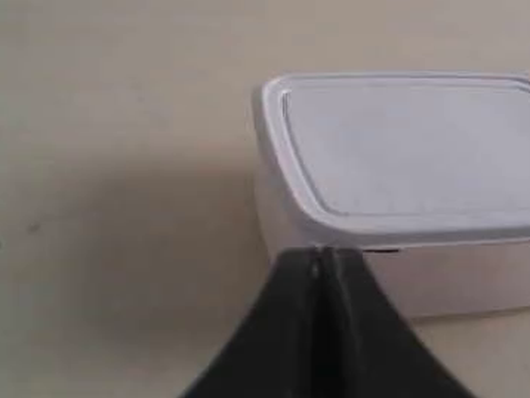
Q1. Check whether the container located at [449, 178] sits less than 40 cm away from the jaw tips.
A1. Yes

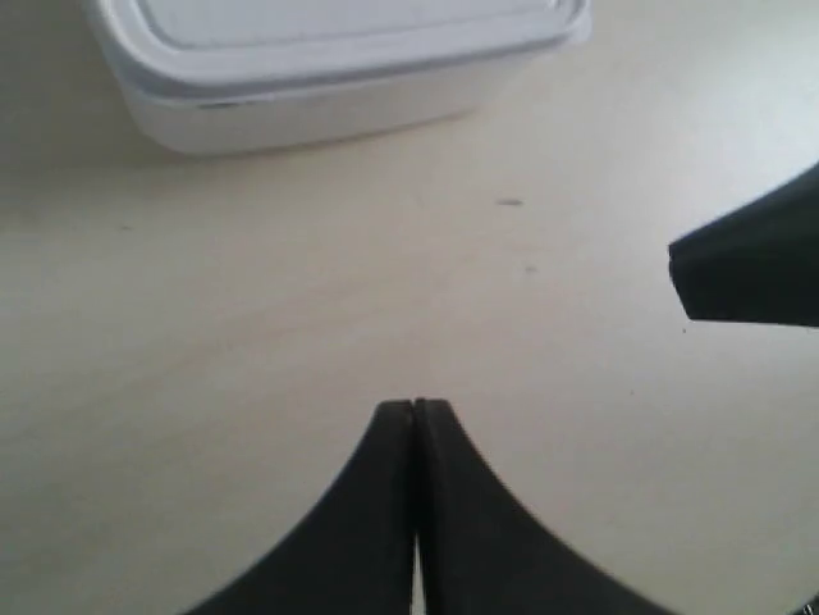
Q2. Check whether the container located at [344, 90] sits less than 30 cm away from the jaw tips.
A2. Yes

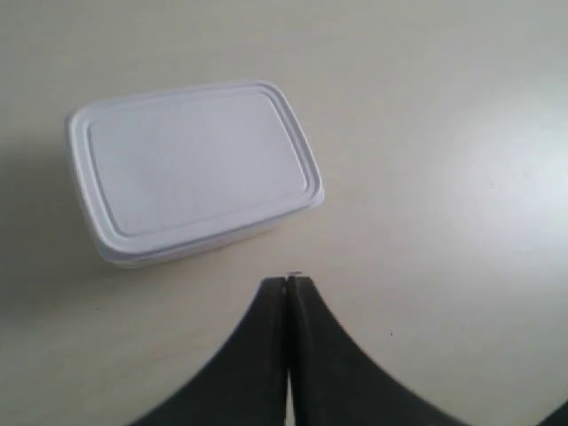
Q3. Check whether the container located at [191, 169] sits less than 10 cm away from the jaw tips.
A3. No

